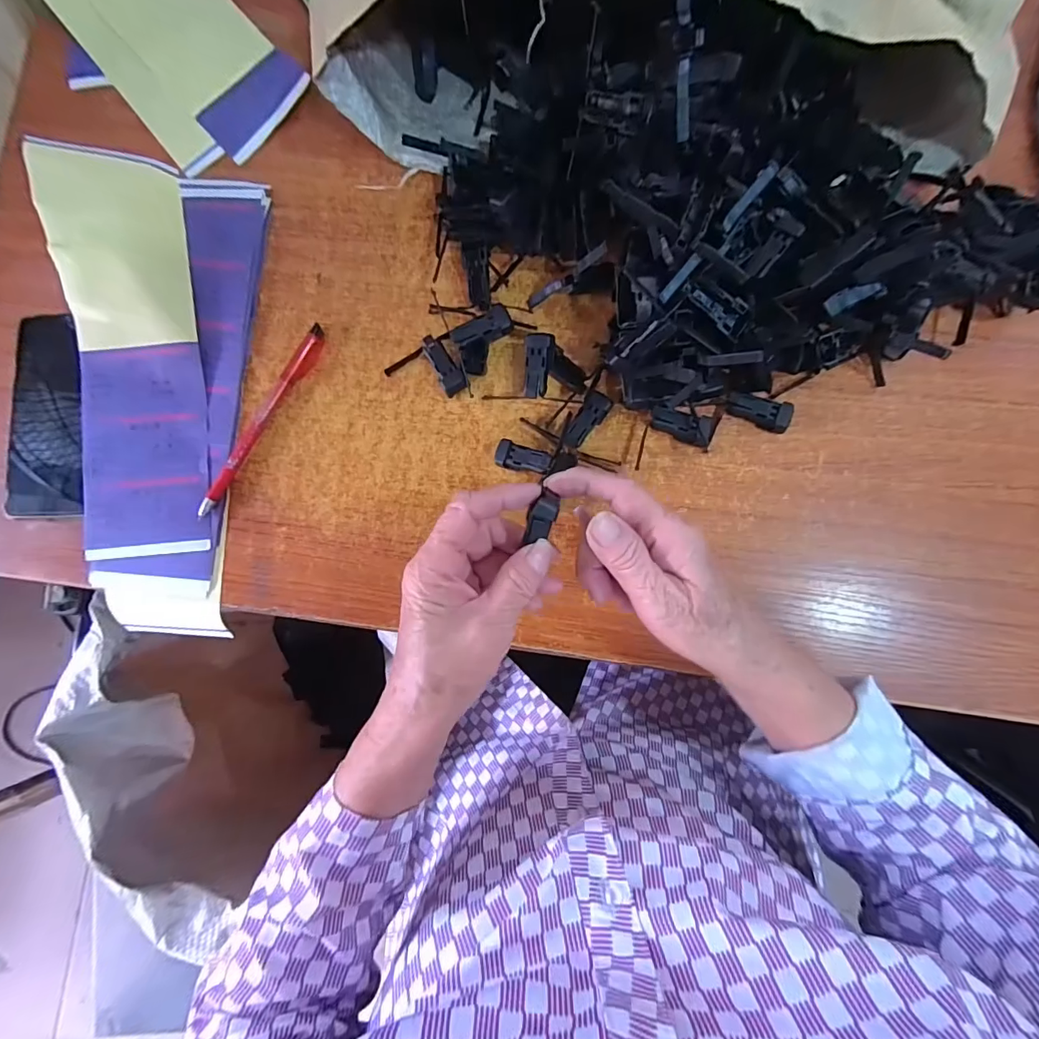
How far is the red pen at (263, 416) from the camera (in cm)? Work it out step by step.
Opposite edges: (323, 329), (199, 516)
True size across the view ≈ 18.0 cm
Size in the image = √((323 − 199)² + (516 − 329)²) = 224 px
Focal length ≈ 460 px
Distance = focal length × true size ÷ size in the image = 460 × 18.0 ÷ 224 = 37.0 cm
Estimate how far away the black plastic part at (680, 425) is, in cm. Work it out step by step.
Opposite edges: (650, 413), (714, 434)
True size across the view ≈ 5.1 cm
Size in the image = √((714 − 650)² + (434 − 413)²) = 67 px
Distance = focal length × true size ÷ size in the image = 460 × 5.1 ÷ 67 = 35.0 cm
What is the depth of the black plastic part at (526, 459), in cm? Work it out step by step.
Opposite edges: (495, 450), (549, 468)
True size across the view ≈ 4.3 cm
Size in the image = √((549 − 495)² + (468 − 450)²) = 57 px
Distance = focal length × true size ÷ size in the image = 460 × 4.3 ÷ 57 = 34.7 cm
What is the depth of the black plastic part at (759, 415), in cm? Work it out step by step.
Opposite edges: (724, 404), (792, 420)
True size across the view ≈ 5.2 cm
Size in the image = √((792 − 724)² + (420 − 404)²) = 70 px
Distance = focal length × true size ÷ size in the image = 460 × 5.2 ÷ 70 = 34.2 cm
